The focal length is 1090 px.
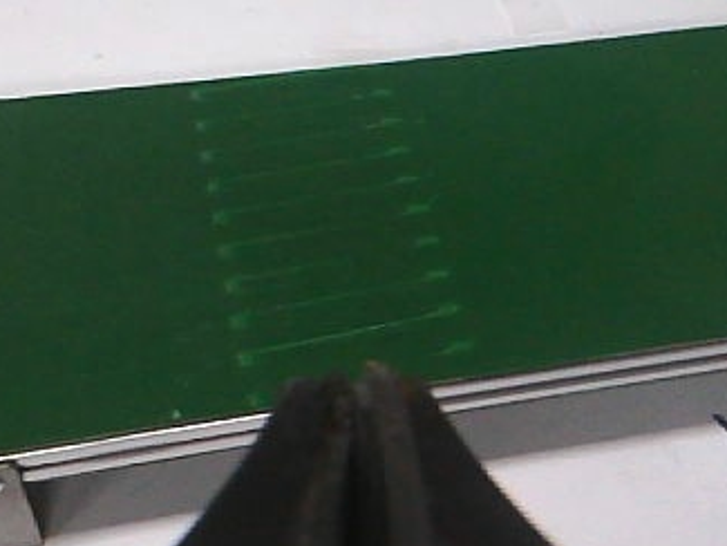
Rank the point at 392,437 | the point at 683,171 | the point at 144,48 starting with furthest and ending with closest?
the point at 144,48, the point at 683,171, the point at 392,437

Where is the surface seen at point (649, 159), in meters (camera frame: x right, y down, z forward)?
(0.112, -0.044, 0.429)

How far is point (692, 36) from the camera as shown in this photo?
1.539ft

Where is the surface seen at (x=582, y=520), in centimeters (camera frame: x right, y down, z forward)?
(8.2, 9.2, 42.0)

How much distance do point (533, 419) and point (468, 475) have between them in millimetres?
355

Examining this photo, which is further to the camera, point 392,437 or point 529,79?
point 529,79

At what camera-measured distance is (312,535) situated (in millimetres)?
84

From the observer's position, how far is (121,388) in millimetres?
356

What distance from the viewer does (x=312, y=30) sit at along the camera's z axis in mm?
546

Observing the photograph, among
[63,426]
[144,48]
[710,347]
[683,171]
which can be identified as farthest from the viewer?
[144,48]

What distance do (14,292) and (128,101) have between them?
0.092m

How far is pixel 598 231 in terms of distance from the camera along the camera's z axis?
40.8cm

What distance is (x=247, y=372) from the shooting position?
0.364m

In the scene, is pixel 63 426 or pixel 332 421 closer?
pixel 332 421

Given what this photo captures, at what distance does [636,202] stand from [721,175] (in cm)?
3.9

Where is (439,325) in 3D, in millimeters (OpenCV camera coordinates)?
(26, 18, 380)

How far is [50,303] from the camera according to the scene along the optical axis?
14.60 inches

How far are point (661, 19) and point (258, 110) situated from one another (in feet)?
0.846

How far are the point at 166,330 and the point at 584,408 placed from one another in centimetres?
17.6

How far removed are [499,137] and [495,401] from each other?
10.9 centimetres

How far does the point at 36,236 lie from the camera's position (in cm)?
38.5

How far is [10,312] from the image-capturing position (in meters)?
0.368

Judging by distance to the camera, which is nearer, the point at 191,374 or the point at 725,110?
the point at 191,374
